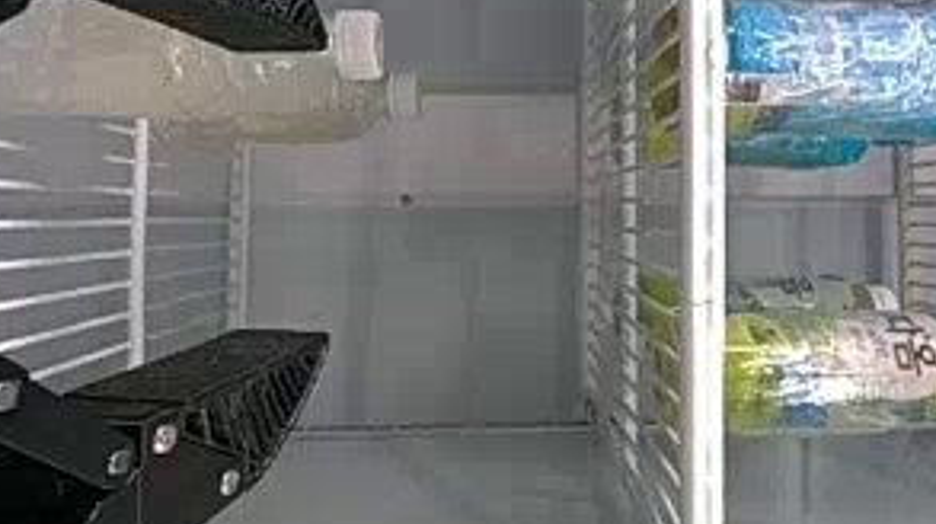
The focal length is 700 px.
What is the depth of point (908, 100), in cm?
31.4
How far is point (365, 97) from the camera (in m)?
0.411
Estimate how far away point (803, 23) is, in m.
0.306
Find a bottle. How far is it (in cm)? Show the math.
Pixel: (860, 372)
Opposite edges: (886, 311), (886, 429)
Apparent size = 429 - 311 = 118 px
True size: about 5.3 cm
Distance = focal length * true size / apparent size = 700 * 5.3 / 118 = 31.4 cm
